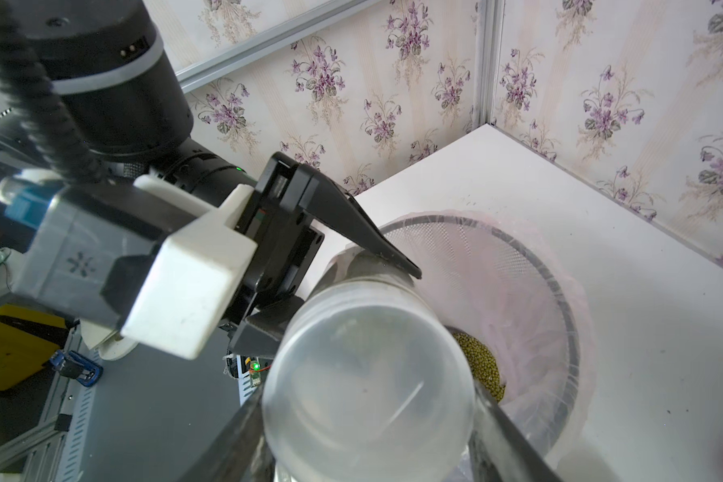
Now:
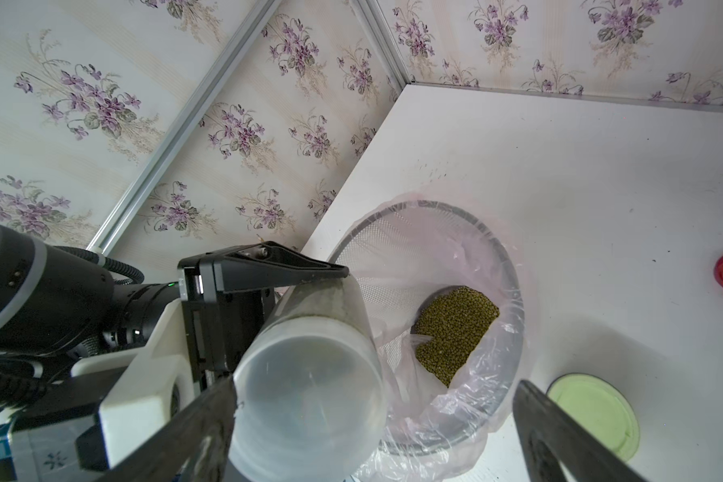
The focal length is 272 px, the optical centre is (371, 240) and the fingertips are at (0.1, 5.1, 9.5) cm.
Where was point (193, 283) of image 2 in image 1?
[275, 182]
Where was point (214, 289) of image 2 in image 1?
[297, 201]
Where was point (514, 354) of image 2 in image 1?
[553, 431]
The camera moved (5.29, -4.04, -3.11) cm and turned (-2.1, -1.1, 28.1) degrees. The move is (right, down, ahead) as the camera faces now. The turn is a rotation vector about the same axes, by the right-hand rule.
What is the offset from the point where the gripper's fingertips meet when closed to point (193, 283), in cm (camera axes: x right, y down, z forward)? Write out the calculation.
In image 1: (275, 182)
Lens distortion: small, but non-square pixels can throw off triangulation
Estimated depth: about 17.3 cm
Right of the camera = (x - centre x) * depth / focal length = (193 - 371) * 17.3 / 272 = -11.3 cm
Down from the camera = (y - centre y) * depth / focal length = (283 - 240) * 17.3 / 272 = 2.7 cm
From the fingertips = (right, down, depth) - fingertips = (-11.3, 2.7, 17.3) - (0.1, 5.1, 9.5) = (-11.4, -2.4, 7.8) cm
Between the fingers? no
